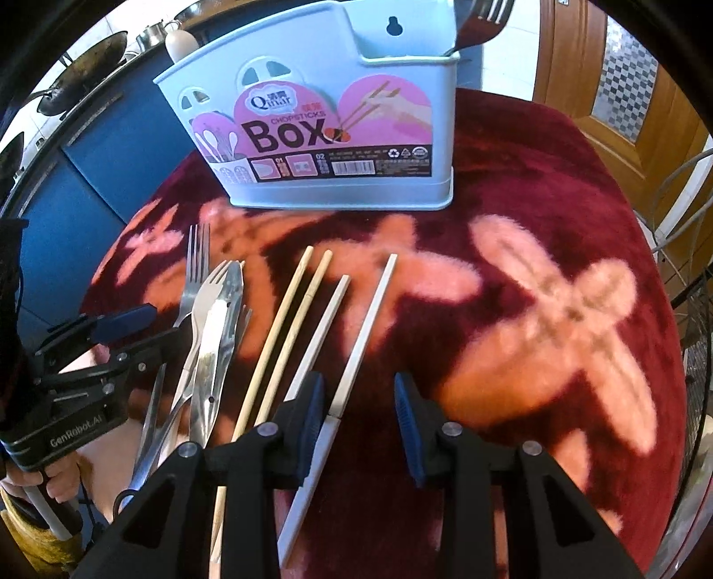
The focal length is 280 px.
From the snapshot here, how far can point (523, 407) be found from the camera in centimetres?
10.1

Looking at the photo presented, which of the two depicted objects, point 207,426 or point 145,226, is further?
point 145,226

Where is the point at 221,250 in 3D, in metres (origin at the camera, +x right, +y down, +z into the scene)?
(-0.100, -0.044, 0.182)

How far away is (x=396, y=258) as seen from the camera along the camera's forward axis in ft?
0.49

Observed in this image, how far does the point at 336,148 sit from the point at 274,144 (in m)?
0.04

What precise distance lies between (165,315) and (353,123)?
17.7cm

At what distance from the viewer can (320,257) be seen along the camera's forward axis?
0.16m

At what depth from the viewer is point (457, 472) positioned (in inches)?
2.42

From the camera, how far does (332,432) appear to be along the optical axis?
0.366 feet

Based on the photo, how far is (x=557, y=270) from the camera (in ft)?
0.45

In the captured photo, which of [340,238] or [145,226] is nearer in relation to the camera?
[340,238]

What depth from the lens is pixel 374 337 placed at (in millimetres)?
131

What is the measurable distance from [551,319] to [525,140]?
0.21 meters

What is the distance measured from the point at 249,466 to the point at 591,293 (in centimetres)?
19.5

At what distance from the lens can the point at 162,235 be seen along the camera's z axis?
212 mm

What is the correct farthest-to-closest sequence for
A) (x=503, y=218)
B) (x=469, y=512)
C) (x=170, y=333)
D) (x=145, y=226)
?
(x=145, y=226) → (x=503, y=218) → (x=170, y=333) → (x=469, y=512)

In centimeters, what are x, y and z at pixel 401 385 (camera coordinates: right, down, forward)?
(1.8, 3.1, 10.9)

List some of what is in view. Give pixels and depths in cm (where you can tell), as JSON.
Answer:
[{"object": "white chopsticks", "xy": [363, 341], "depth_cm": 12.7}, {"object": "wooden door", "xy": [624, 89]}]
